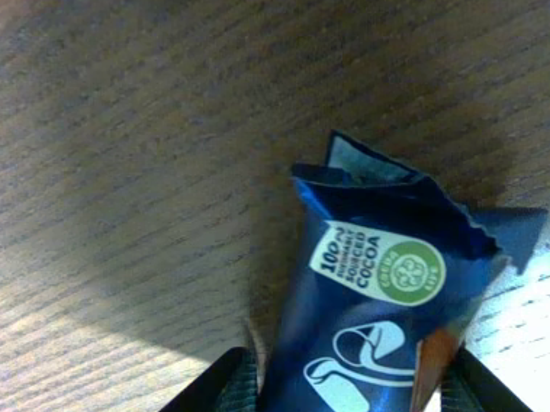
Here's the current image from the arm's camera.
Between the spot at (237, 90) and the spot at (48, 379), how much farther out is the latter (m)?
0.038 m
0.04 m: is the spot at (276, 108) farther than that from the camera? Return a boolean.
true
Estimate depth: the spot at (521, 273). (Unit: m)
0.078 m
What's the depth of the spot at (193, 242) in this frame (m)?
0.091 m
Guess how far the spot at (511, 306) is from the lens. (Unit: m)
0.082 m
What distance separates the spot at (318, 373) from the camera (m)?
0.076 m
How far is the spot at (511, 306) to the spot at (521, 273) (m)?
0.008 m
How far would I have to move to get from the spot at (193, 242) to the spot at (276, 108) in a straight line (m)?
0.031 m
